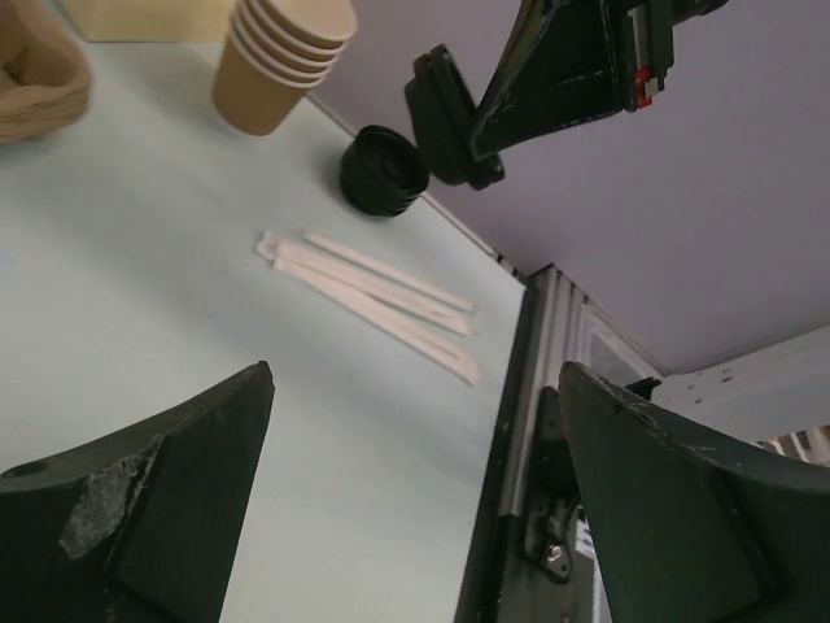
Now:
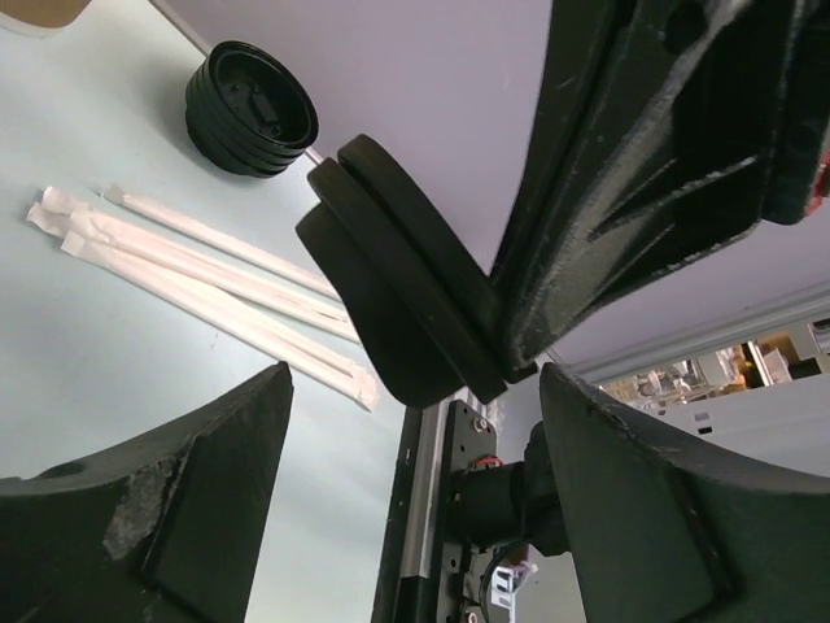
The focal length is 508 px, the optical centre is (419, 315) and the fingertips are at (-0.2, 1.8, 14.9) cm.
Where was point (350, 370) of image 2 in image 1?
[457, 354]
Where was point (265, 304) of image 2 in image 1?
[396, 305]
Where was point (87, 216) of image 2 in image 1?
[286, 247]
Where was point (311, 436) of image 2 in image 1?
[428, 399]
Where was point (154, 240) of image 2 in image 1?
[325, 262]
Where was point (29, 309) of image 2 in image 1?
[258, 303]
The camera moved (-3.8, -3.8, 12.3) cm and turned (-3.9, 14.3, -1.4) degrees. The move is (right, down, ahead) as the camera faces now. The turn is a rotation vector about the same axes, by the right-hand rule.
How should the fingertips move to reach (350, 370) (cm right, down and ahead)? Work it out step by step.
Match in image 1: (457, 354)
Lens distortion: small
Without the rotation = (457, 354) rotated by (3.9, -14.3, 1.4) degrees = (329, 319)
Disparity in y = 319 − 370 = -51 px
Pixels from centre = 319 − 315 = 4 px
Depth = (focal length × move down − pixels from centre × move ahead) / disparity = (508 × (-3.8) − 4 × 12.3) / (-51) = (-1930.4 − 49.2) / (-51) = -1979.6 / (-51) = 38.8 cm
Right of the camera = (x − centre x) × depth / focal length = (350 − 419) × 38.8 / 508 = -5.3 cm
Down from the camera = (y − centre y) × depth / focal length = (370 − 315) × 38.8 / 508 = 4.2 cm
From the fingertips = (right, down, depth) − fingertips = (-5.3, 4.2, 38.8) − (-0.2, 1.8, 14.9) = (-5.1, 2.4, 23.9) cm
Is that point where the fingertips would close? no
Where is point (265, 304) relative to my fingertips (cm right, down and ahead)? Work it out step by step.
Match in image 1: (396, 305)
Lens distortion: small
Without the rotation = (396, 305) rotated by (3.9, -14.3, 1.4) degrees = (265, 267)
Disparity in y = 267 − 304 = -37 px
Pixels from centre = 267 − 315 = -48 px
Depth = (focal length × move down − pixels from centre × move ahead) / disparity = (508 × (-3.8) − (-48) × 12.3) / (-37) = (-1930.4 − (-590.4)) / (-37) = -1340 / (-37) = 36.2 cm
Right of the camera = (x − centre x) × depth / focal length = (265 − 419) × 36.2 / 508 = -11.0 cm
Down from the camera = (y − centre y) × depth / focal length = (304 − 315) × 36.2 / 508 = -0.8 cm
From the fingertips = (right, down, depth) − fingertips = (-11.0, -0.8, 36.2) − (-0.2, 1.8, 14.9) = (-10.8, -2.6, 21.3) cm
Is that point where the fingertips would close? no
